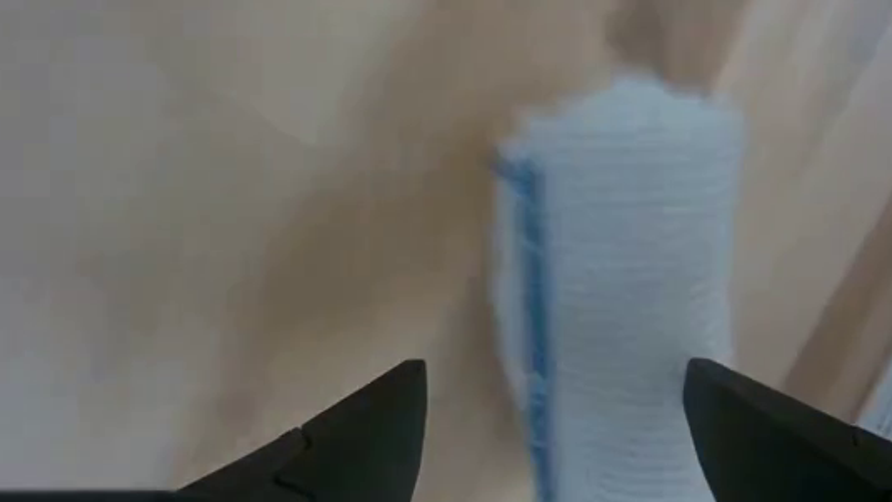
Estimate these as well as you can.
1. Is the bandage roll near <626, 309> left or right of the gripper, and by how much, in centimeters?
Maybe 1.5 centimeters to the right.
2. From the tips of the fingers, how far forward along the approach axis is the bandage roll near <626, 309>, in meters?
About 0.012 meters.
